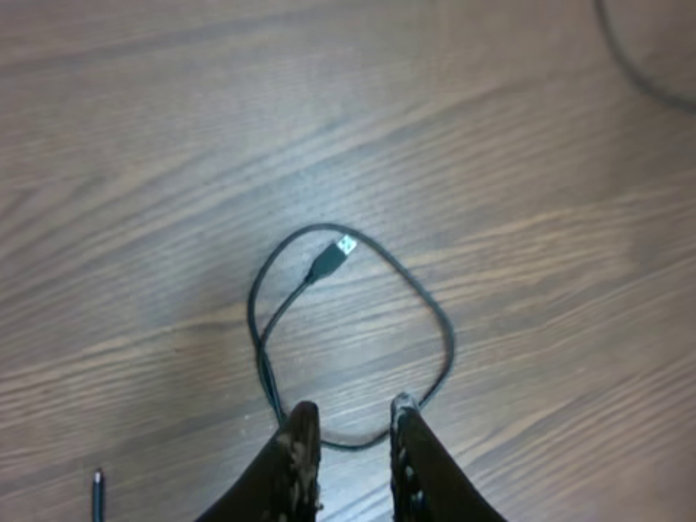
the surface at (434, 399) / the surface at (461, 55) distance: 0.291 meters
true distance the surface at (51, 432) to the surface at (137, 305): 0.106 meters
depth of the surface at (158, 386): 0.352 meters
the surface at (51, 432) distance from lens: 0.339 meters
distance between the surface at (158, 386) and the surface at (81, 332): 0.067 meters
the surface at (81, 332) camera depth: 0.344 meters
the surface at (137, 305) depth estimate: 0.351 meters
